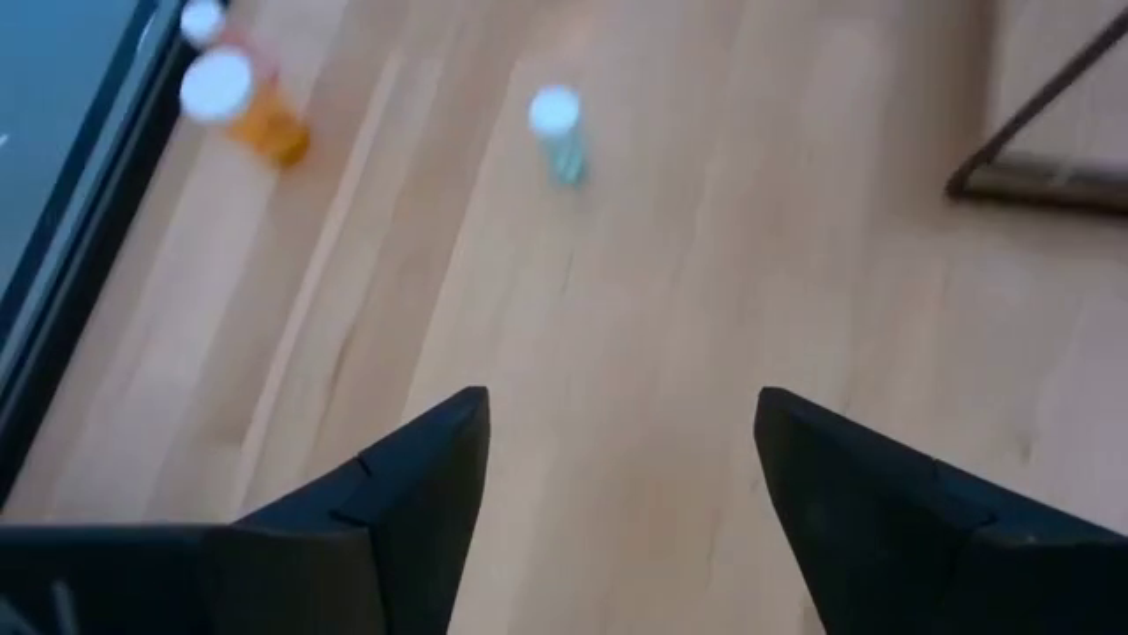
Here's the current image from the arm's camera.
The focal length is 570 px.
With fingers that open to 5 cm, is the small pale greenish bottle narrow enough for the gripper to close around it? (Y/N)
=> Y
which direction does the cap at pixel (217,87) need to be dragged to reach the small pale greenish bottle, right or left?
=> right
